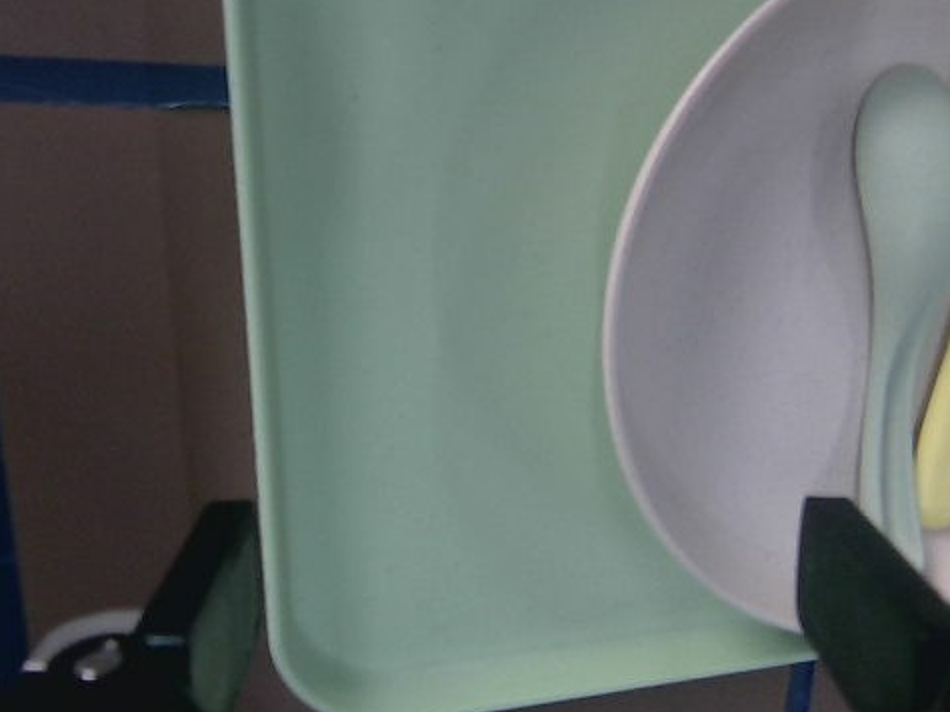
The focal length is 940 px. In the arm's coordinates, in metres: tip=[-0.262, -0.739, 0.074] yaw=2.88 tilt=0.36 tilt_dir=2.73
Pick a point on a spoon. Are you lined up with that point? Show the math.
Spoon: at (915, 155)
Going straight down, the gripper lands at: (416, 403)
Error right in the picture: about 0.117 m
Error up in the picture: about 0.053 m
Picture right, in the arm's axes = (cos(yaw), sin(yaw)) = (cos(2.88), sin(2.88)) = (-0.966, 0.259)
Picture up, in the arm's axes = (-sin(yaw), cos(yaw)) = (-0.259, -0.966)
Move = error right * picture right + error up * picture up = 0.117 * (-0.966, 0.259) + 0.053 * (-0.259, -0.966) = (-0.127, -0.021) m
New position = tip + move = (-0.262, -0.739) + (-0.127, -0.021) = (-0.389, -0.760) m
Length of the move = sqrt((-0.127)^2 + (-0.021)^2) = 0.129 m
Lined up (within 0.02 m)? 0.129 >= 0.02, so no
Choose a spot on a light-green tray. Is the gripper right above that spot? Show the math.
Light-green tray: at (475, 11)
Going straight down, the gripper lands at: (416, 403)
Error right in the picture: about 0.014 m
Error up in the picture: about 0.088 m
Picture right, in the arm's axes = (cos(yaw), sin(yaw)) = (cos(2.88), sin(2.88)) = (-0.966, 0.259)
Picture up, in the arm's axes = (-sin(yaw), cos(yaw)) = (-0.259, -0.966)
Move = error right * picture right + error up * picture up = 0.014 * (-0.966, 0.259) + 0.088 * (-0.259, -0.966) = (-0.036, -0.081) m
New position = tip + move = (-0.262, -0.739) + (-0.036, -0.081) = (-0.298, -0.820) m
Length of the move = sqrt((-0.036)^2 + (-0.081)^2) = 0.089 m
Lined up (within 0.02 m)? 0.089 >= 0.02, so no
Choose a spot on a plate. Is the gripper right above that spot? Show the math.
Plate: at (737, 285)
Going straight down, the gripper lands at: (416, 403)
Error right in the picture: about 0.082 m
Error up in the picture: about 0.022 m
Picture right, in the arm's axes = (cos(yaw), sin(yaw)) = (cos(2.88), sin(2.88)) = (-0.966, 0.259)
Picture up, in the arm's axes = (-sin(yaw), cos(yaw)) = (-0.259, -0.966)
Move = error right * picture right + error up * picture up = 0.082 * (-0.966, 0.259) + 0.022 * (-0.259, -0.966) = (-0.085, 0.000) m
New position = tip + move = (-0.262, -0.739) + (-0.085, 0.000) = (-0.347, -0.739) m
Length of the move = sqrt((-0.085)^2 + 0.000^2) = 0.085 m
Lined up (within 0.02 m)? 0.085 >= 0.02, so no
